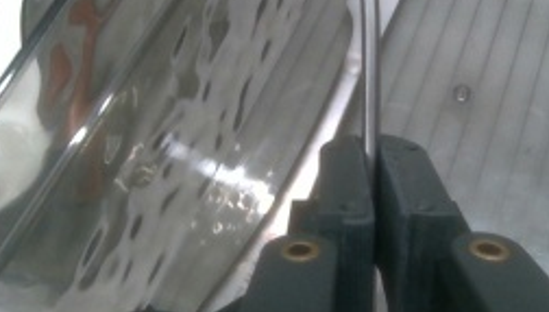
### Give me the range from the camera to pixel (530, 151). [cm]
Approximately 17 centimeters.

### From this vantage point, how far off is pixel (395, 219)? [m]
Its depth is about 0.08 meters.

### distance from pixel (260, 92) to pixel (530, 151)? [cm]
Estimated: 10 centimeters.

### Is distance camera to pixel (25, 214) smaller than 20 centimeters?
yes

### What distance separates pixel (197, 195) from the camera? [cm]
16 centimeters, roughly.

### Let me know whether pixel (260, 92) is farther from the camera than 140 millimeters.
yes

